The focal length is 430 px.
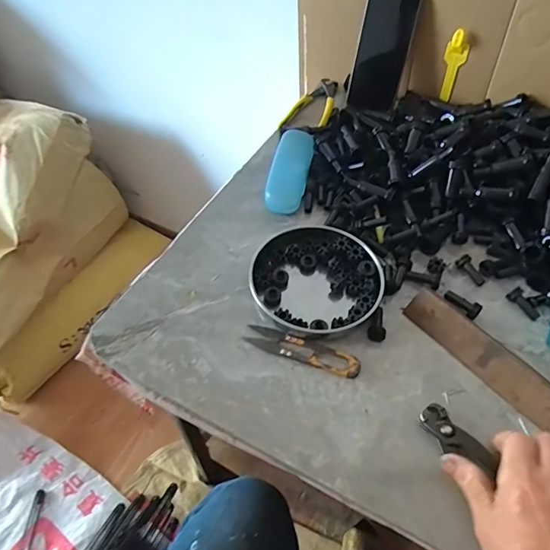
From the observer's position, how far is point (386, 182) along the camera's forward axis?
0.55m

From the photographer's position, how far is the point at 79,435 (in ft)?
3.99

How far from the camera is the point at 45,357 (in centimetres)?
121.1

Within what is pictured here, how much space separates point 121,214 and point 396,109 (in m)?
0.94

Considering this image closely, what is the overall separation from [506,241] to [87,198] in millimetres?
1064

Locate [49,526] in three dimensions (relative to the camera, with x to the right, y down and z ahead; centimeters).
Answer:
(-54.7, 61.0, 105.4)

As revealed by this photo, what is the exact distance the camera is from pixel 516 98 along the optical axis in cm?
64.9

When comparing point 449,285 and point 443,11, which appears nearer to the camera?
point 449,285

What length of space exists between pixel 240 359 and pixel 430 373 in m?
0.19

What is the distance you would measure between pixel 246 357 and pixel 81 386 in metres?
0.97

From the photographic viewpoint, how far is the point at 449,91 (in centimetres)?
70.6

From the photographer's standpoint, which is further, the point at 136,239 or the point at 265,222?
the point at 136,239

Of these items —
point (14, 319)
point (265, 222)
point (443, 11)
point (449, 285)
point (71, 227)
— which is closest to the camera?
point (449, 285)

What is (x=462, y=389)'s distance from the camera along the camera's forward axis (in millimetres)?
414

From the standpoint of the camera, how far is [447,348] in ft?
1.44

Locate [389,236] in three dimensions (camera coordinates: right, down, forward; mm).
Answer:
(139, -46, 521)

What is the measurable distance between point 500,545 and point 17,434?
46.90 inches

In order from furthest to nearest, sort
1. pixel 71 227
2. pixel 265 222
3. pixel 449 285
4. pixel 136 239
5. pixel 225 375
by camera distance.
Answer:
pixel 136 239 → pixel 71 227 → pixel 265 222 → pixel 449 285 → pixel 225 375

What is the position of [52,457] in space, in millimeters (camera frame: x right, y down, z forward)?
(-576, 474, 1127)

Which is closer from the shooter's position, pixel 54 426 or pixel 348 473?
pixel 348 473

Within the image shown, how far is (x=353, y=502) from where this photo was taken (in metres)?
0.36

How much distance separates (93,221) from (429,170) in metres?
1.00

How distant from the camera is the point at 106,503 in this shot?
42.20 inches
